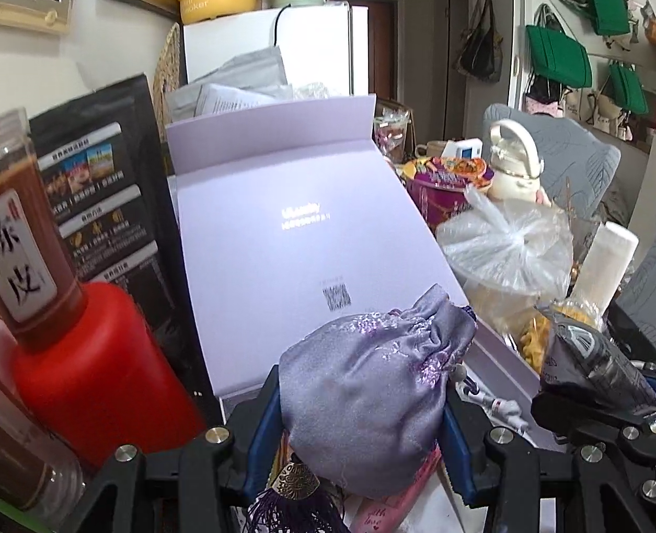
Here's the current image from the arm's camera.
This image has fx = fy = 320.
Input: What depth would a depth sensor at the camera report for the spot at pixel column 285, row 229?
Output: 27.7 cm
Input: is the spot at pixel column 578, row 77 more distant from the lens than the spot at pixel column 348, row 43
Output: Yes
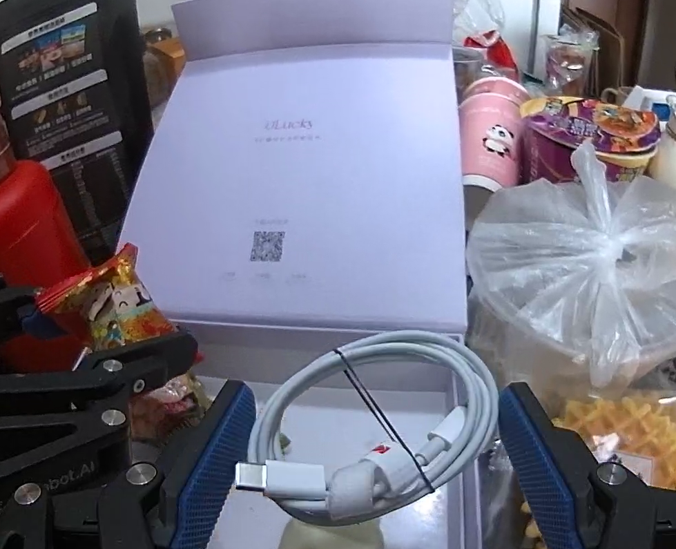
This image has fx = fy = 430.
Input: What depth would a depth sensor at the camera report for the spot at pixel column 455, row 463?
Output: 10.3 cm
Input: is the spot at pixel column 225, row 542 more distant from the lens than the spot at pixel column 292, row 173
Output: No
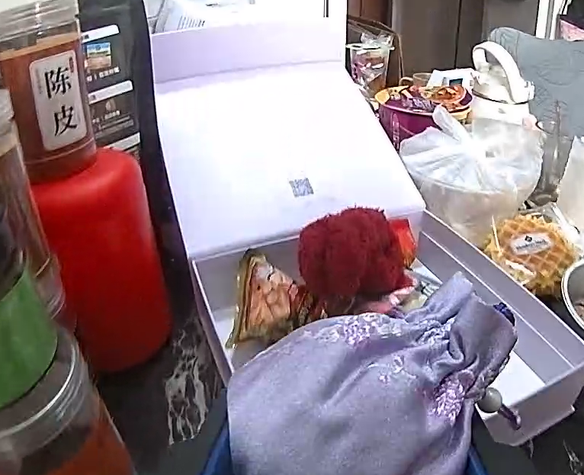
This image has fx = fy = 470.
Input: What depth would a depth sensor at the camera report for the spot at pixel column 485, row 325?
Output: 9.6 cm
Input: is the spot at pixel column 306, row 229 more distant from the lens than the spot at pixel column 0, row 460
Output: Yes
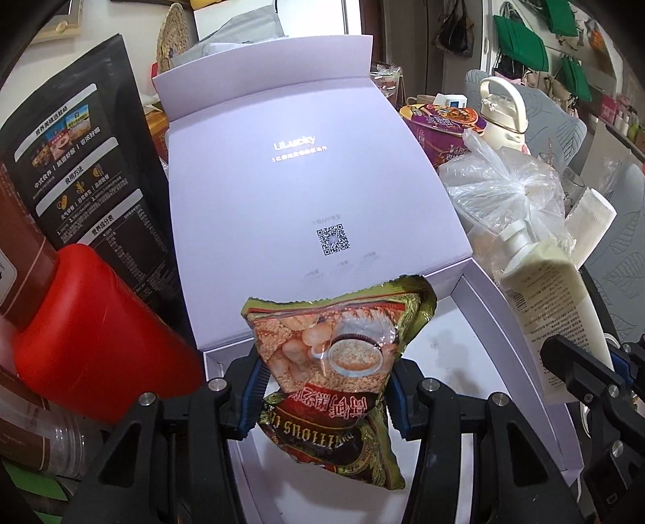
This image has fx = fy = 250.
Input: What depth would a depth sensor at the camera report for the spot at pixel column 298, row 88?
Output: 19.8 cm
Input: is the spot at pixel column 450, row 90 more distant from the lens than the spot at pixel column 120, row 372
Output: Yes
